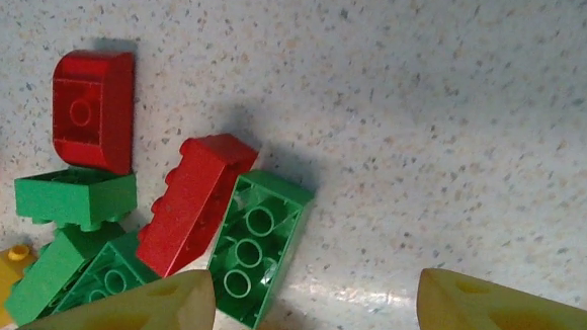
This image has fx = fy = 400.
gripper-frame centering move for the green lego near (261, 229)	Left 0.02 m, down 0.04 m
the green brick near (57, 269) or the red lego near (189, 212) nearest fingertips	The red lego
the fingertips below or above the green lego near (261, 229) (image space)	Below
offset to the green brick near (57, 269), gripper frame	Left 0.13 m, down 0.07 m, forward 0.08 m
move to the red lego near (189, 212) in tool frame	Left 0.05 m, down 0.03 m, forward 0.07 m
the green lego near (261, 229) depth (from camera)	0.17 m
